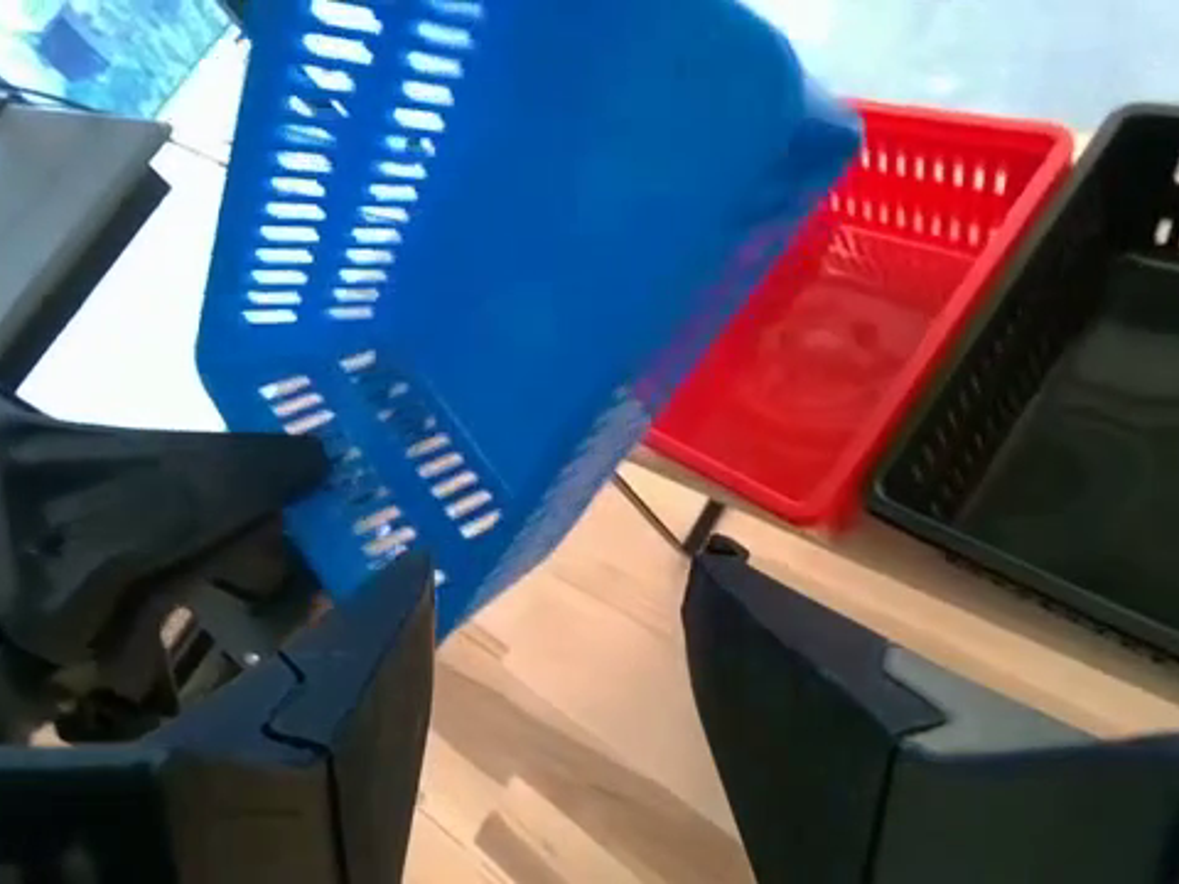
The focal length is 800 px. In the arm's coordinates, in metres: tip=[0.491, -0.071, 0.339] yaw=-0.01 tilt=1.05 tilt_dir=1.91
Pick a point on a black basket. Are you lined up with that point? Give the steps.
Black basket: at (1072, 467)
Going straight down, the gripper lands at: (835, 806)
Error right in the image ~ 0.095 m
Error up in the image ~ 0.092 m
Image right, in the arm's axes = (cos(yaw), sin(yaw)) = (cos(-0.01), sin(-0.01)) = (1.000, -0.010)
Image up, in the arm's axes = (-sin(yaw), cos(yaw)) = (0.010, 1.000)
Move = error right * image right + error up * image up = 0.095 * (1.000, -0.010) + 0.092 * (0.010, 1.000) = (0.096, 0.091) m
Target = tip + move = (0.491, -0.071) + (0.096, 0.091) = (0.587, 0.020) m
Distance to move = sqrt(0.096**2 + 0.091**2) = 0.132 m
Lined up (within 0.02 m)? 0.132 >= 0.02, so no
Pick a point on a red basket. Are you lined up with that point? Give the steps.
Red basket: at (777, 421)
Going straight down, the gripper lands at: (835, 806)
Error right in the image ~ 0.011 m (measured parallel to the ground, though from here the point appears left of the landing spot)
Error up in the image ~ 0.143 m
Image right, in the arm's axes = (cos(yaw), sin(yaw)) = (cos(-0.01), sin(-0.01)) = (1.000, -0.010)
Image up, in the arm's axes = (-sin(yaw), cos(yaw)) = (0.010, 1.000)
Move = error right * image right + error up * image up = 0.011 * (1.000, -0.010) + 0.143 * (0.010, 1.000) = (0.012, 0.143) m
Target = tip + move = (0.491, -0.071) + (0.012, 0.143) = (0.503, 0.072) m
Distance to move = sqrt(0.012**2 + 0.143**2) = 0.144 m
Lined up (within 0.02 m)? 0.144 >= 0.02, so no
